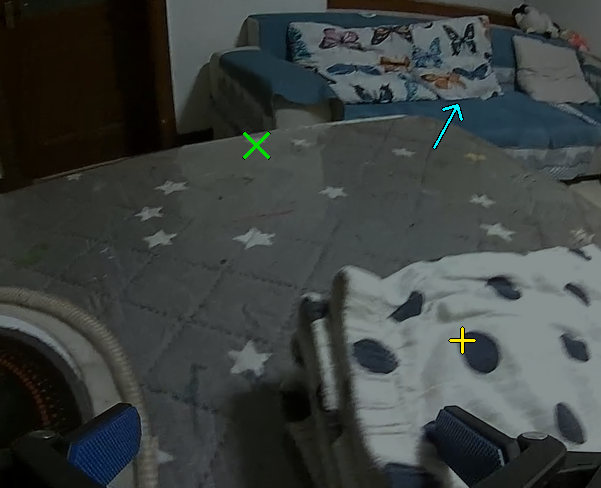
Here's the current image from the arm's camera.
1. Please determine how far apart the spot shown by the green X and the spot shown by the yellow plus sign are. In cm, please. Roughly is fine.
Roughly 37 centimeters in a straight line.
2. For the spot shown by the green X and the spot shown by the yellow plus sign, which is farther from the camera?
The spot shown by the green X, by depth.
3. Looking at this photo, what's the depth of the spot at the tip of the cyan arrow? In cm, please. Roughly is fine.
Maybe 193 centimeters.
